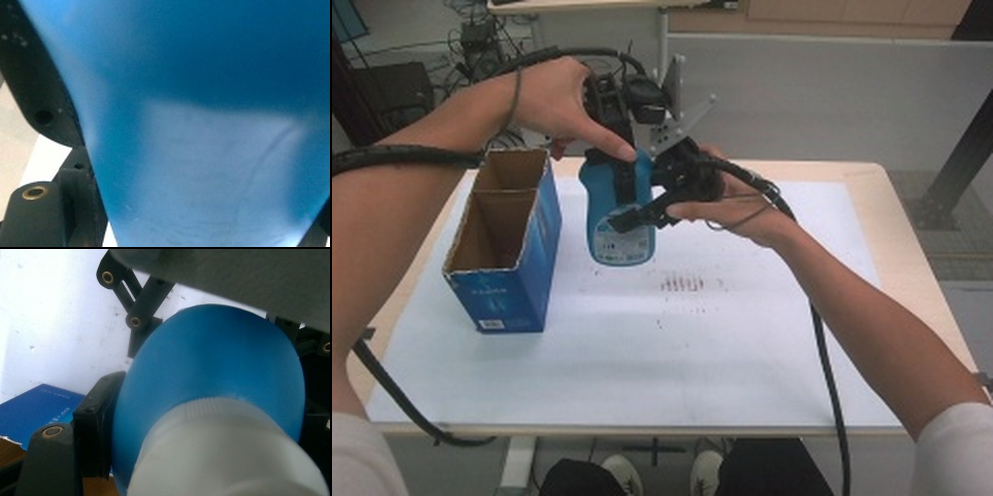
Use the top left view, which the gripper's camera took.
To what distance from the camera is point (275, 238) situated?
6.8 cm

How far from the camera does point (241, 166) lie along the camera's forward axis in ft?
0.156

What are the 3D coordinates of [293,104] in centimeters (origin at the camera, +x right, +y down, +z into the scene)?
(1.7, -0.3, 3.9)

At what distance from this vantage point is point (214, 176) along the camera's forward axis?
0.050 metres

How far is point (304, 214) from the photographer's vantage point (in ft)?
0.210

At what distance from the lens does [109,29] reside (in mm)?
35

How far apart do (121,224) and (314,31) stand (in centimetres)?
6.0

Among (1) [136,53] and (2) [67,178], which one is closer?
(1) [136,53]

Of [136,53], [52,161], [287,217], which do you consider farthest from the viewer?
[52,161]

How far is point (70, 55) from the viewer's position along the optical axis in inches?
1.56

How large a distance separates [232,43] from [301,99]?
0.013m

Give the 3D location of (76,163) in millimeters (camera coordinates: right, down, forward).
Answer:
(-26, 12, 85)

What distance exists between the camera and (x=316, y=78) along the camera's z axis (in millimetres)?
36

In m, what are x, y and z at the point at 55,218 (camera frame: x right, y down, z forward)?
(-0.024, 0.021, 0.061)

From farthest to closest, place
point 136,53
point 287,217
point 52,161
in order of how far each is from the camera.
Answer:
point 52,161, point 287,217, point 136,53

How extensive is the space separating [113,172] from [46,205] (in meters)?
0.021

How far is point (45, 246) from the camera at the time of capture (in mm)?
54

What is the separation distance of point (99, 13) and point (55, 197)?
4.9 cm

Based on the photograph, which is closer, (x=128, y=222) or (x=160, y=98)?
(x=160, y=98)

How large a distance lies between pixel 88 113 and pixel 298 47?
0.033m

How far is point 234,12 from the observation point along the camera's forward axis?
0.103 ft
